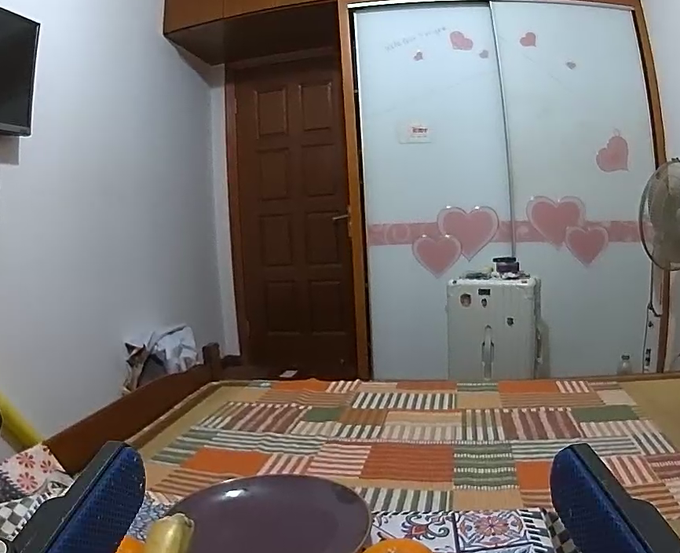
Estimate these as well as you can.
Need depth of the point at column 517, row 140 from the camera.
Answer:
The point at column 517, row 140 sits about 2.12 m away.
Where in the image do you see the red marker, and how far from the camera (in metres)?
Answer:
I don't see a red marker.
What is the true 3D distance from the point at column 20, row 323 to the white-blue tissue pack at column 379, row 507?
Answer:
This photo doesn't show any white-blue tissue pack.
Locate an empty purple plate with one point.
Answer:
column 273, row 532
